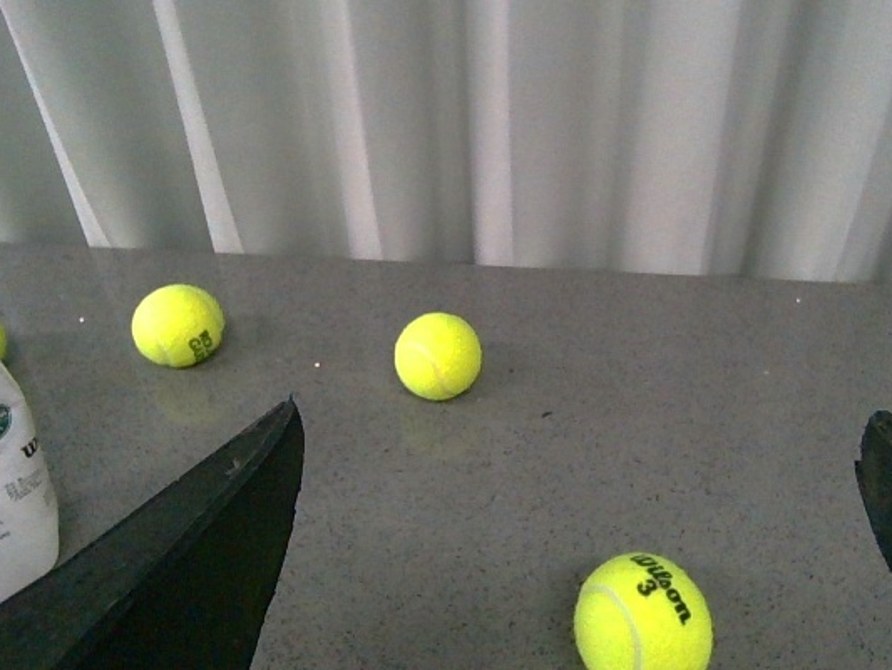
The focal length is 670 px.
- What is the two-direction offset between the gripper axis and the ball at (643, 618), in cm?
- right 4.9 centimetres / down 21.5 centimetres
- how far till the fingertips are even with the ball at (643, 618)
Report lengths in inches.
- 4.2 inches
